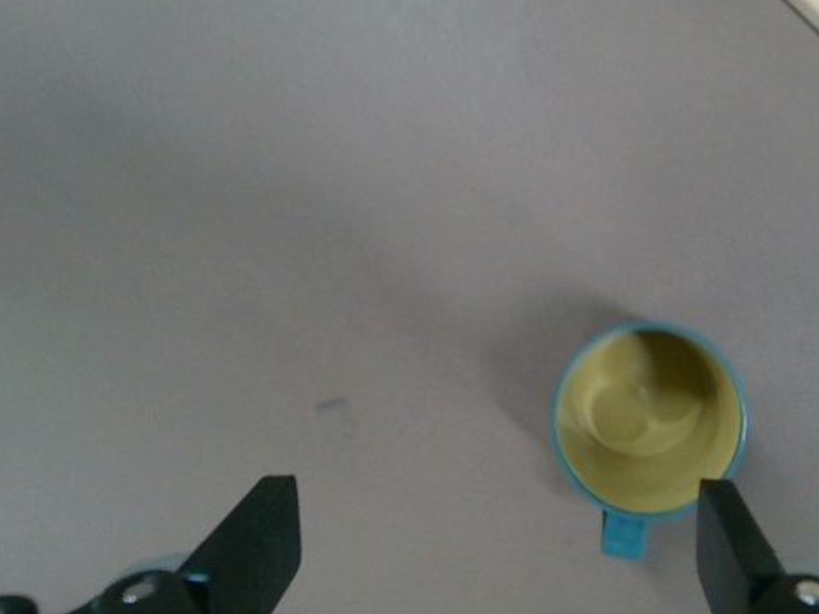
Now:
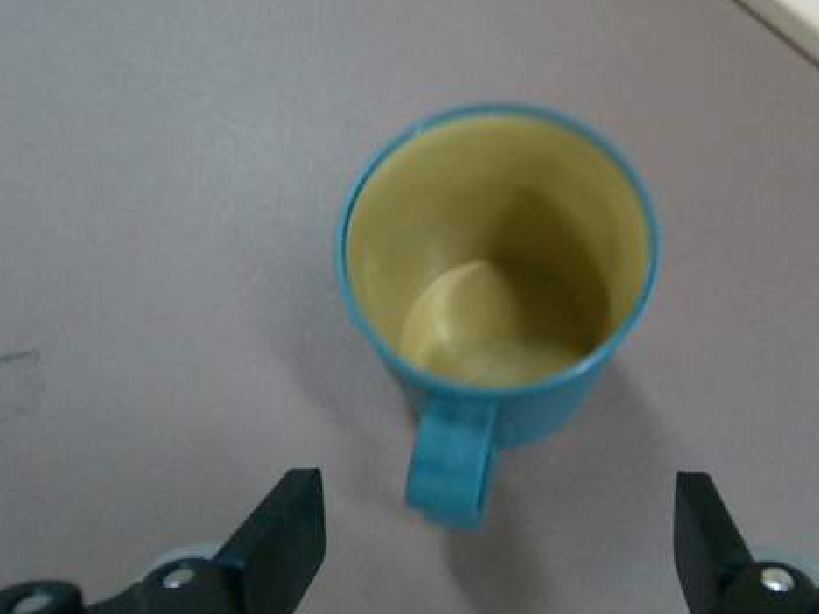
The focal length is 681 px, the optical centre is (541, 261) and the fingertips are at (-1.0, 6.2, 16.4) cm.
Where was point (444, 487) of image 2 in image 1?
[622, 547]
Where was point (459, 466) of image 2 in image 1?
[629, 539]
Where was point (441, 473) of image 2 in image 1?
[620, 540]
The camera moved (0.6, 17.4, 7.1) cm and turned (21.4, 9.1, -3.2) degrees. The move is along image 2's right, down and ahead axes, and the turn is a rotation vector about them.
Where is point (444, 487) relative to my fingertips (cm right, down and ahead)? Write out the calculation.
In image 1: (622, 547)
Lens distortion: small
With the camera's turn undone = (622, 547) rotated by (-21.4, -9.1, 3.2) degrees = (491, 922)
Shift in y = 922 − 487 = 435 px
Pixels from centre = 922 − 261 = 661 px
Depth = (focal length × move down − pixels from centre × move ahead) ÷ shift = (681 × 17.4 − 661 × 7.1) ÷ 435 = (11849.4 − 4693.1) ÷ 435 = 7156.3 ÷ 435 = 16.5 cm
Right of the camera = (x − centre x) × depth ÷ focal length = (444 − 541) × 16.5 ÷ 681 = -2.4 cm
Down from the camera = (y − centre y) × depth ÷ focal length = (487 − 261) × 16.5 ÷ 681 = 5.5 cm
Offset = (right, down, depth) − fingertips = (-2.4, 5.5, 16.5) − (-1.0, 6.2, 16.4) = (-1.4, -0.7, 0.1) cm
Between the fingers? yes
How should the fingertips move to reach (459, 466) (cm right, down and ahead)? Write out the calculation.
In image 1: (629, 539)
Lens distortion: small
With the camera's turn undone = (629, 539) rotated by (-21.4, -9.1, 3.2) degrees = (500, 909)
Shift in y = 909 − 466 = 443 px
Pixels from centre = 909 − 261 = 648 px
Depth = (focal length × move down − pixels from centre × move ahead) ÷ shift = (681 × 17.4 − 648 × 7.1) ÷ 443 = (11849.4 − 4600.8) ÷ 443 = 7248.6 ÷ 443 = 16.4 cm
Right of the camera = (x − centre x) × depth ÷ focal length = (459 − 541) × 16.4 ÷ 681 = -2.0 cm
Down from the camera = (y − centre y) × depth ÷ focal length = (466 − 261) × 16.4 ÷ 681 = 4.9 cm
Offset = (right, down, depth) − fingertips = (-2.0, 4.9, 16.4) − (-1.0, 6.2, 16.4) = (-1.0, -1.3, 0.0) cm
Between the fingers? maybe
